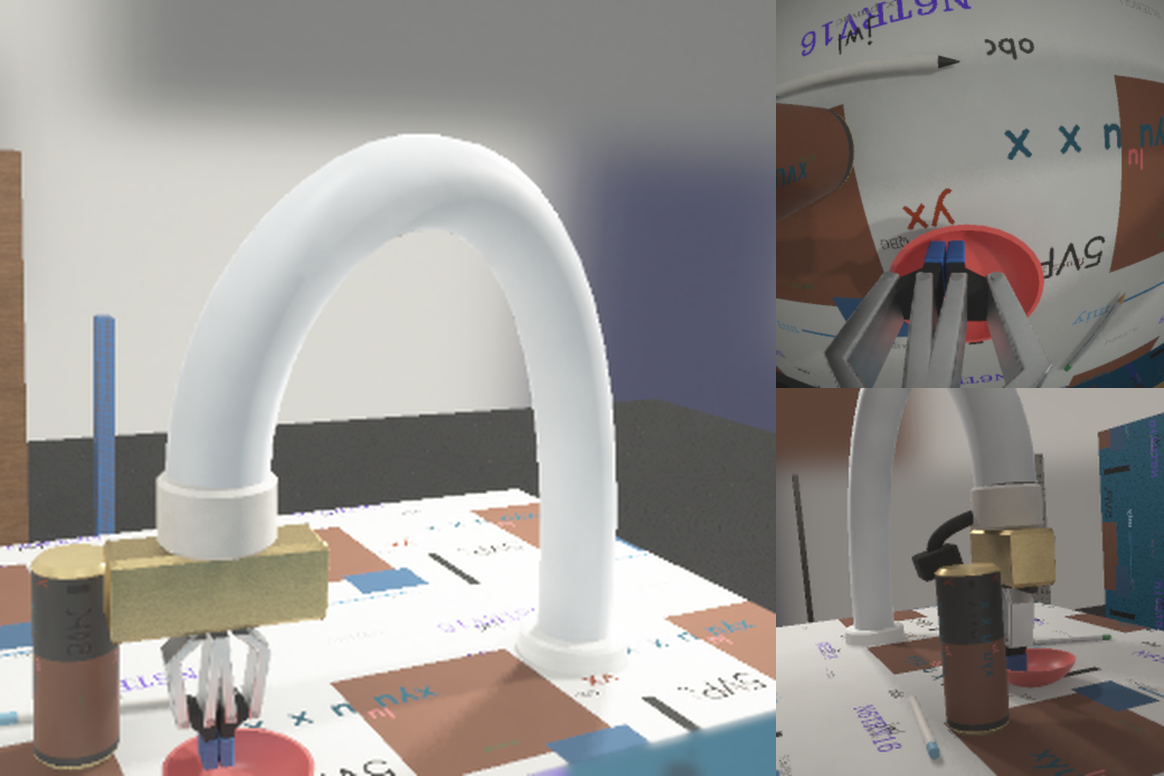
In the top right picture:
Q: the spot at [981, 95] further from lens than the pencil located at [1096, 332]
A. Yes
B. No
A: B
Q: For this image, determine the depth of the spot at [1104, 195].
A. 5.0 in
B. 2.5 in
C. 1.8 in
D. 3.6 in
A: A
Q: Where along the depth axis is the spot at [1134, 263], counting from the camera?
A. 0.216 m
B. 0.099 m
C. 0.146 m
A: C
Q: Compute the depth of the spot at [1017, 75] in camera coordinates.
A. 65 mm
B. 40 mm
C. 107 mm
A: C
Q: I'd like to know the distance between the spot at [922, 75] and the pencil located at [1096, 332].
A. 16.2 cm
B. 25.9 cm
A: B
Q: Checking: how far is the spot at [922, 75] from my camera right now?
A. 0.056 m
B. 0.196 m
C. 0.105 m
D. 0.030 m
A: C
